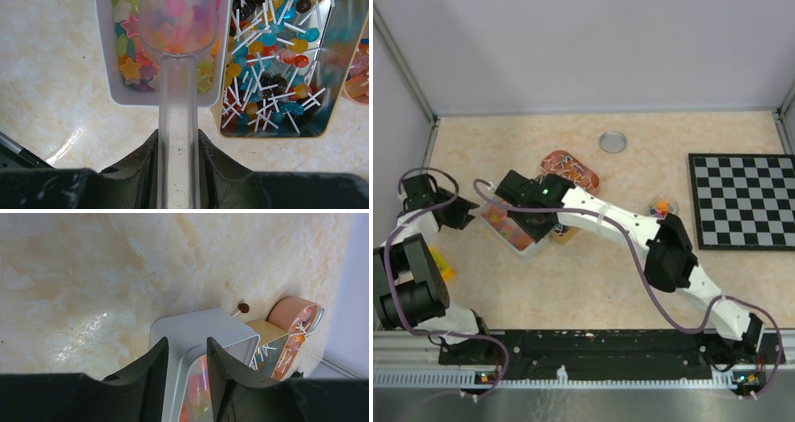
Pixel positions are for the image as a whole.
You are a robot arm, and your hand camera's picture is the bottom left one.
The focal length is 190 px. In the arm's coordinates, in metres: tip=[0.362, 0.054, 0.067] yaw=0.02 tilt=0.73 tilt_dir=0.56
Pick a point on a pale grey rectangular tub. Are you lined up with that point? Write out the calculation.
Pale grey rectangular tub: at (196, 323)
Going straight down, the gripper lands at: (155, 317)
Offset right in the image: about 0.033 m
Offset up in the image: about -0.010 m
Image right, in the arm's axes = (cos(yaw), sin(yaw)) = (cos(0.02), sin(0.02)) = (1.000, 0.020)
Image up, in the arm's axes = (-sin(yaw), cos(yaw)) = (-0.020, 1.000)
Move = offset right * image right + offset up * image up = 0.033 * (1.000, 0.020) + (-0.010) * (-0.020, 1.000) = (0.033, -0.009) m
New position = tip + move = (0.362, 0.054) + (0.033, -0.009) = (0.395, 0.045) m
Length of the move = sqrt(0.033^2 + (-0.009)^2) = 0.034 m
Lined up (within 0.02 m)? 0.034 >= 0.02, so no
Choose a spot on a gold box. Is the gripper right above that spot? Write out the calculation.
Gold box: at (266, 330)
Going straight down, the gripper lands at: (155, 317)
Offset right in the image: about 0.164 m
Offset up in the image: about -0.066 m
Image right, in the arm's axes = (cos(yaw), sin(yaw)) = (cos(0.02), sin(0.02)) = (1.000, 0.020)
Image up, in the arm's axes = (-sin(yaw), cos(yaw)) = (-0.020, 1.000)
Move = offset right * image right + offset up * image up = 0.164 * (1.000, 0.020) + (-0.066) * (-0.020, 1.000) = (0.165, -0.063) m
New position = tip + move = (0.362, 0.054) + (0.165, -0.063) = (0.527, -0.009) m
Length of the move = sqrt(0.165^2 + (-0.063)^2) = 0.177 m
Lined up (within 0.02 m)? 0.177 >= 0.02, so no
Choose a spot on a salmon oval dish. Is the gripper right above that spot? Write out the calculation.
Salmon oval dish: at (289, 307)
Going straight down, the gripper lands at: (155, 317)
Offset right in the image: about 0.228 m
Offset up in the image: about -0.047 m (as if seen from straight overhead; perspective puts the point's pixel above the landing spot)
Image right, in the arm's axes = (cos(yaw), sin(yaw)) = (cos(0.02), sin(0.02)) = (1.000, 0.020)
Image up, in the arm's axes = (-sin(yaw), cos(yaw)) = (-0.020, 1.000)
Move = offset right * image right + offset up * image up = 0.228 * (1.000, 0.020) + (-0.047) * (-0.020, 1.000) = (0.229, -0.042) m
New position = tip + move = (0.362, 0.054) + (0.229, -0.042) = (0.591, 0.012) m
Length of the move = sqrt(0.229^2 + (-0.042)^2) = 0.233 m
Lined up (within 0.02 m)? 0.233 >= 0.02, so no
